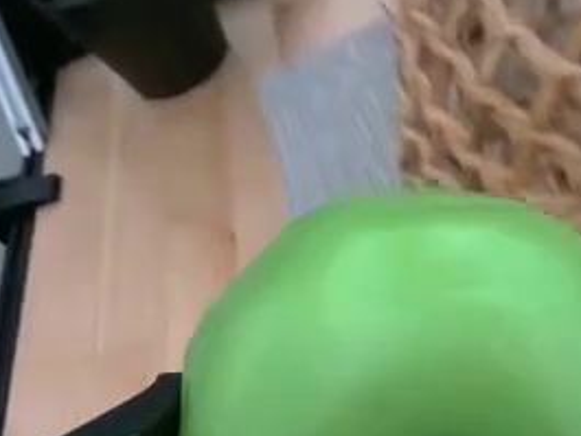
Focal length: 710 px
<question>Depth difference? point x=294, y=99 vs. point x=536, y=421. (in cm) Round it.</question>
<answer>42</answer>
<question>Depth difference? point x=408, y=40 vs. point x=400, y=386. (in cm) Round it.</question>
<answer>18</answer>
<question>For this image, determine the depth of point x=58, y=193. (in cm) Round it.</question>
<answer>53</answer>
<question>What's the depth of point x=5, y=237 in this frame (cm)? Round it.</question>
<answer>52</answer>
